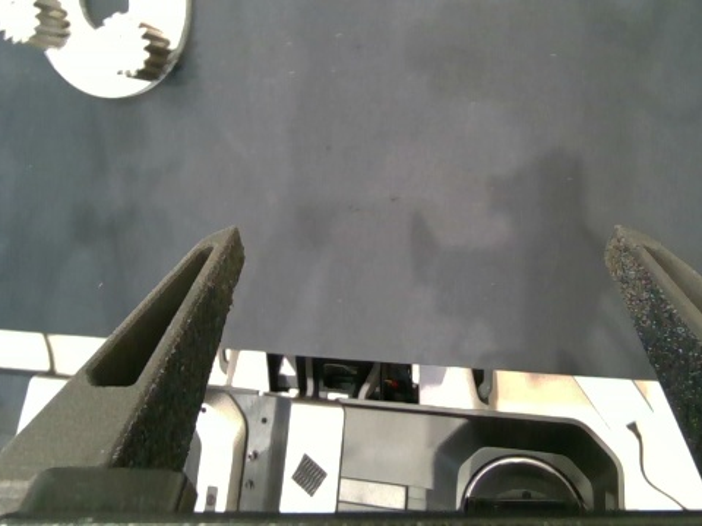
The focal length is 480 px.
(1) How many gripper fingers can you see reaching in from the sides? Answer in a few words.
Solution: Two fingers.
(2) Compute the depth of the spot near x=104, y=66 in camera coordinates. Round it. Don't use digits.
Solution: thirty-seven centimetres
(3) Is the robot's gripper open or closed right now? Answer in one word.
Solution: Open
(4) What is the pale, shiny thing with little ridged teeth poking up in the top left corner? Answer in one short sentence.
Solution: It looks like a rounded plate with small gears on it.
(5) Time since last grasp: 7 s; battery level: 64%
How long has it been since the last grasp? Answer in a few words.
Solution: 7 seconds
